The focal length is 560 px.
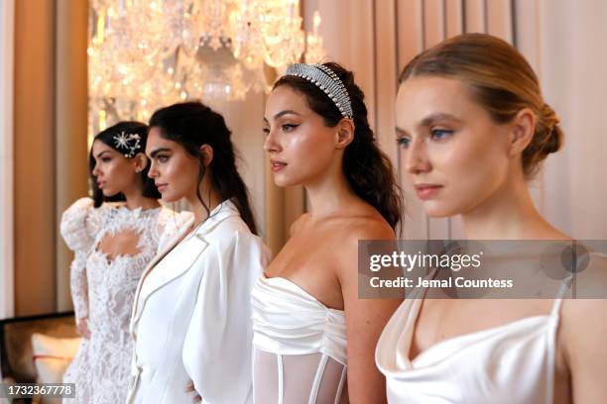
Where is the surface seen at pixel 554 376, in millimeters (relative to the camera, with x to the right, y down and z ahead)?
(368, 256, 818)

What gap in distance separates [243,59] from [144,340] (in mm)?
1860

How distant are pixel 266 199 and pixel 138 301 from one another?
6.04ft

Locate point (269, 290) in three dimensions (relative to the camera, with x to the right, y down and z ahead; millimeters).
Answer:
(-85, 220, 1386)

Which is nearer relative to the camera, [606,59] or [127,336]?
[606,59]

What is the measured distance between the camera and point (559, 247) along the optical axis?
89cm

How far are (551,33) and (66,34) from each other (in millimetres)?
2831

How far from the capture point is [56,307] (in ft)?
11.1

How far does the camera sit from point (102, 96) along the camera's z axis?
12.3ft

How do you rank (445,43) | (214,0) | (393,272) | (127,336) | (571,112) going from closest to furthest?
(445,43), (393,272), (571,112), (127,336), (214,0)

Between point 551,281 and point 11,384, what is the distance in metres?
3.02

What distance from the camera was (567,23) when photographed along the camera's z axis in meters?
1.63

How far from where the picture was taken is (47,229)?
132 inches

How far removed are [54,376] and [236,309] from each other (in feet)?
5.68

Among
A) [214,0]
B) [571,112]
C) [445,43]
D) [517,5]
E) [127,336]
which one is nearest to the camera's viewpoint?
[445,43]

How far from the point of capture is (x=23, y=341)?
122 inches

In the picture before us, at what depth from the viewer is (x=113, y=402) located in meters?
2.39

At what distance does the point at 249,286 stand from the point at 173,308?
280 mm

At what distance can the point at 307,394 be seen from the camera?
4.36ft

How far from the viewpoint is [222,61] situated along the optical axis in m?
3.48

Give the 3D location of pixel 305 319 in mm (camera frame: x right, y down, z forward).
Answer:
(6, 272, 1297)

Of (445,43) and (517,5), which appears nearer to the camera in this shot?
(445,43)

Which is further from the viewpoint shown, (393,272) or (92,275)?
(92,275)
